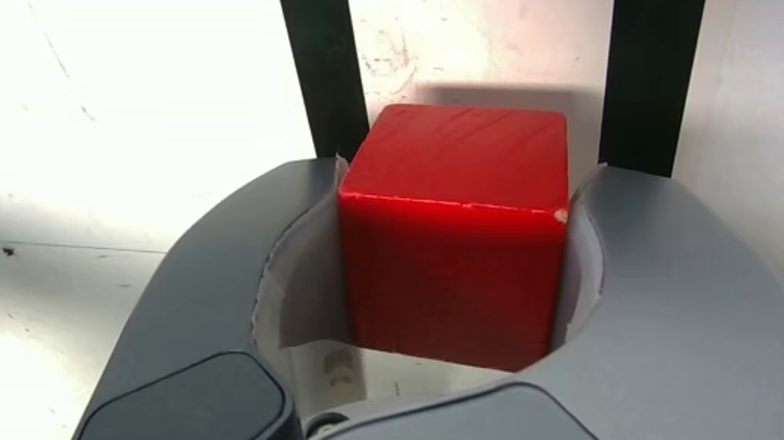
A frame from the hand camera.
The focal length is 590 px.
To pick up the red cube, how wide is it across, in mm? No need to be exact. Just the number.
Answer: 40
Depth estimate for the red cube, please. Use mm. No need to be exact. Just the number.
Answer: 107
